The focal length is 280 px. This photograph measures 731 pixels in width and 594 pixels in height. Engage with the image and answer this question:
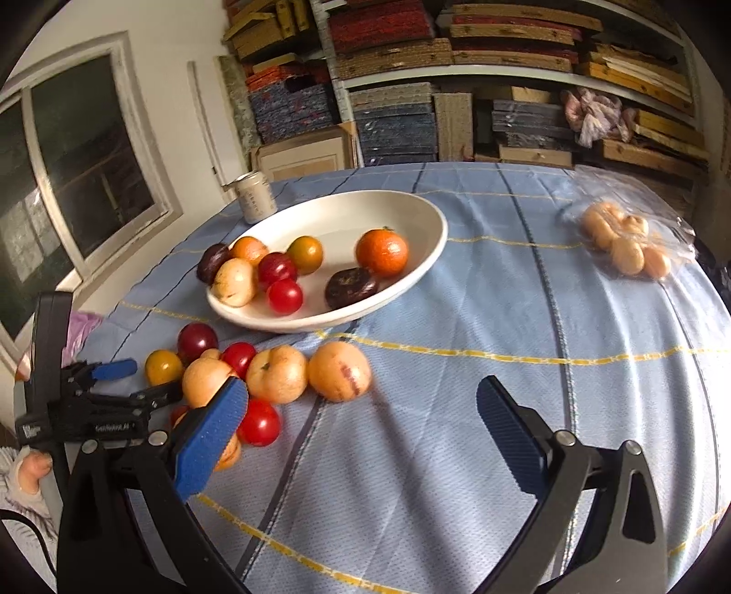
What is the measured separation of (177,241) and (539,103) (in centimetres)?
179.6

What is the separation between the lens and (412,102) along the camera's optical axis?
104.0 centimetres

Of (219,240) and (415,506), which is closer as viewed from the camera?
(415,506)

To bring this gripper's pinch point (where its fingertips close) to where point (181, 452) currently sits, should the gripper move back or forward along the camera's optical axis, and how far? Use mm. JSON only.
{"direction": "back", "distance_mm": 72}

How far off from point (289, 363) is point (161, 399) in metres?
0.12

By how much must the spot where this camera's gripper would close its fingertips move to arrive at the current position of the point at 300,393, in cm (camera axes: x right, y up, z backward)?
(-4.0, -2.4, -4.2)

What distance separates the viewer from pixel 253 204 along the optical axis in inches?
17.48

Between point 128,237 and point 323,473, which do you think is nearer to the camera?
point 323,473

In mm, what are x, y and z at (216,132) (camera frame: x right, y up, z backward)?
(-800, 923, -1191)

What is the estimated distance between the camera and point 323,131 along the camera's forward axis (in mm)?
1217

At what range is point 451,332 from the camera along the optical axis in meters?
0.20

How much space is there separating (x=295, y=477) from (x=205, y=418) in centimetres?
9.2

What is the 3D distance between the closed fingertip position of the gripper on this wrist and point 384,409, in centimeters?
4.9

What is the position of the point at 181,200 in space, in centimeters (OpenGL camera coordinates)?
(-90.9, 50.3, -114.2)

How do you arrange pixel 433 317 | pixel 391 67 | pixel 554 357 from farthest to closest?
pixel 391 67, pixel 433 317, pixel 554 357

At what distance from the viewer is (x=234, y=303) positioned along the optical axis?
9.52 inches

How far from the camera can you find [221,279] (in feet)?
0.77

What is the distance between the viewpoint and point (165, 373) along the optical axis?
189mm

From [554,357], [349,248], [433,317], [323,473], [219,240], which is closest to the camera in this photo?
[323,473]

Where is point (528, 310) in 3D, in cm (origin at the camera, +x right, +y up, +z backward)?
(13.5, -0.8, -19.8)

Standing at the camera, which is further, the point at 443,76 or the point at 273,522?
the point at 443,76

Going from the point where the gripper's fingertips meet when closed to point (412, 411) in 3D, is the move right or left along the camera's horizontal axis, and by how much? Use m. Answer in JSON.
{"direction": "right", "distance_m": 0.030}

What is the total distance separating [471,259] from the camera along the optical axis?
26.4 cm

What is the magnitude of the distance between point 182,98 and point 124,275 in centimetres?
94.9

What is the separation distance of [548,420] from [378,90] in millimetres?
1405

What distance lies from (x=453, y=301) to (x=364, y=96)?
51.56 inches

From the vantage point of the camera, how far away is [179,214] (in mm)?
1160
